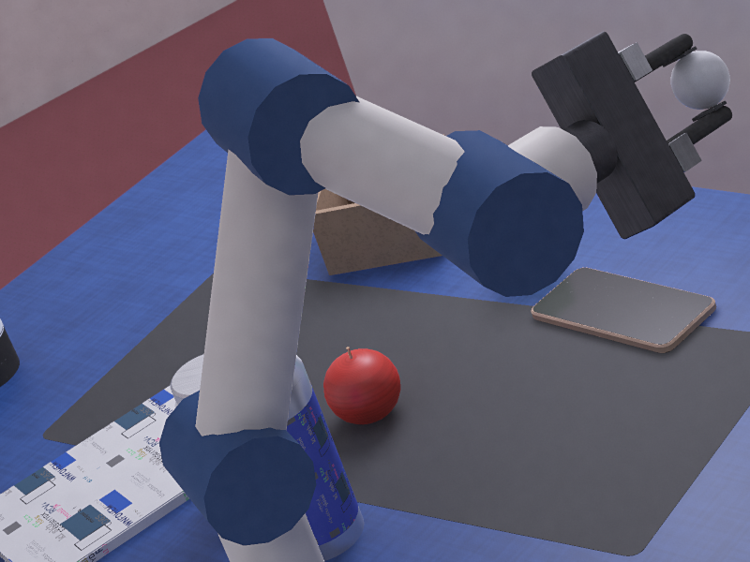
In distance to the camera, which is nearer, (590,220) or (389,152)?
(389,152)

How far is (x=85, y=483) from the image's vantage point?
1.734 metres

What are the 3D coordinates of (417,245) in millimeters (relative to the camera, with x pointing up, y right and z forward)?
(32, 38, 1891)

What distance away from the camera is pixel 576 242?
1.236 metres

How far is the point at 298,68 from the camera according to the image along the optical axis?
126.1 cm

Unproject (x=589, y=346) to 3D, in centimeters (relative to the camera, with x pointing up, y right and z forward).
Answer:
(-5.3, 17.3, 169.9)

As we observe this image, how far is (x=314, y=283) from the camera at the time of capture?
191.9cm

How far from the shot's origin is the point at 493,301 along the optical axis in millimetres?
1801

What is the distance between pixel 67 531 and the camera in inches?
66.28

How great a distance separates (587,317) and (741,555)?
0.339 m

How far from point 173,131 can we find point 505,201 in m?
2.918

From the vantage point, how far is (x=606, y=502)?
1522mm

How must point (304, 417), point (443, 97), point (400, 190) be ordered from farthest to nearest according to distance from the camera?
point (443, 97)
point (304, 417)
point (400, 190)

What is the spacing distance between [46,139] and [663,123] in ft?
7.504

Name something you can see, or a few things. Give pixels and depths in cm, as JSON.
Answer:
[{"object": "phone", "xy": [624, 309], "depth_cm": 171.3}]

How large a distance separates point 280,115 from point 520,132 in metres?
1.078

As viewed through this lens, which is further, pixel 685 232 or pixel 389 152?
pixel 685 232

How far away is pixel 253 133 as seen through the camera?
4.100 ft
